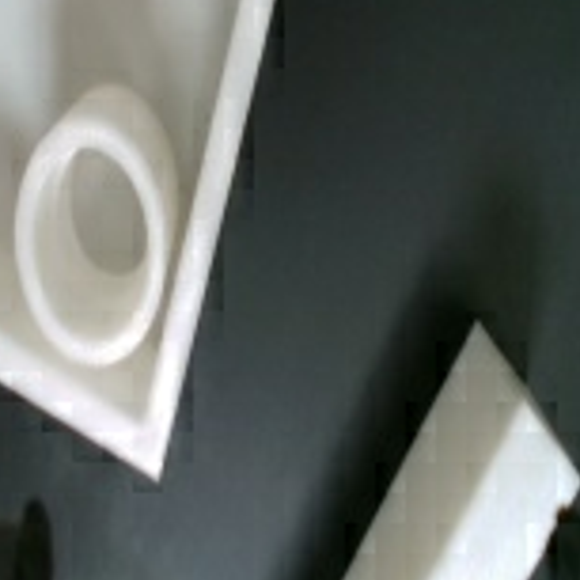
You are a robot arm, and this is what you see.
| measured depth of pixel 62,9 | 5.6 in |
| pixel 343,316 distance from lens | 6.6 in |
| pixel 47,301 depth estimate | 5.2 in |
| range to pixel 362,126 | 6.2 in |
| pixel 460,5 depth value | 6.1 in |
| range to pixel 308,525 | 7.0 in |
